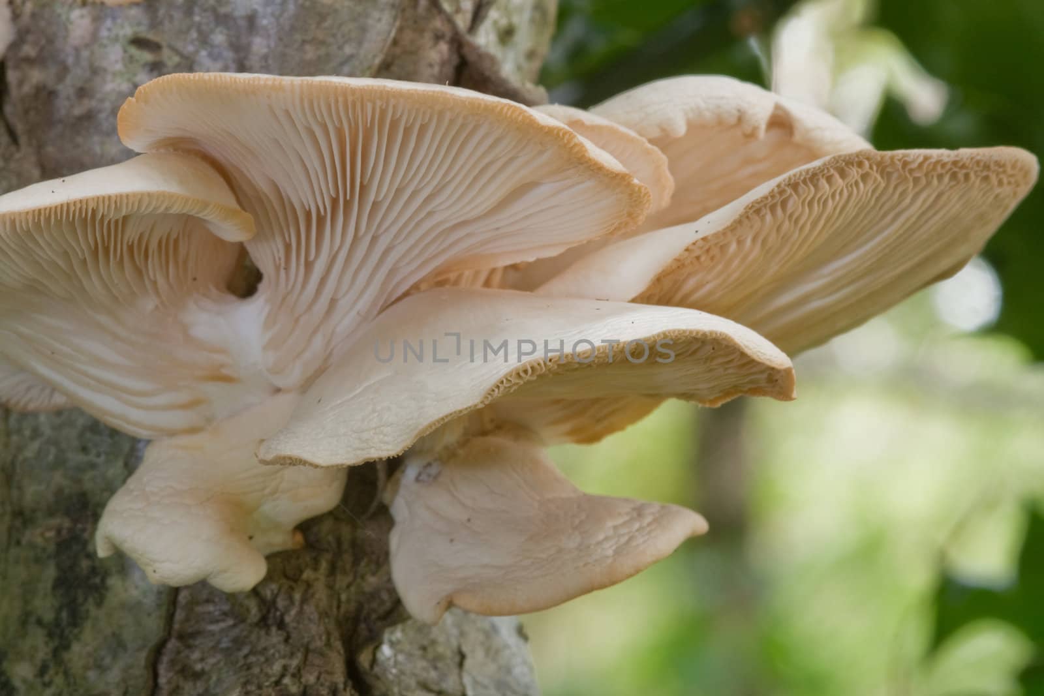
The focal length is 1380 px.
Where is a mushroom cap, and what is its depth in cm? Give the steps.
Location: (378, 190)
Edge pixels: (123, 140), (645, 207)
Apparent size = sqrt((645 - 123)^2 + (207 - 140)^2) = 526 px
Actual size: about 8.8 cm
Depth = focal length * actual size / apparent size = 1380 * 8.8 / 526 = 23.1 cm
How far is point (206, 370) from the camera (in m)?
0.254
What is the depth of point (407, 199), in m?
0.233
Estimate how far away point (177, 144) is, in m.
0.229
